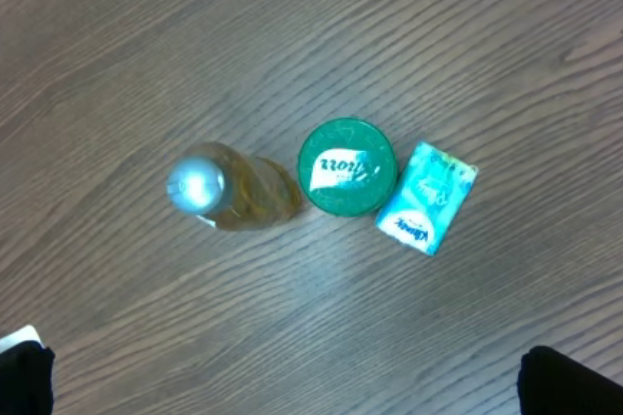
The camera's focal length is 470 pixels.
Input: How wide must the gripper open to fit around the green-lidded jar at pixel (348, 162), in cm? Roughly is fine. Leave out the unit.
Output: 6
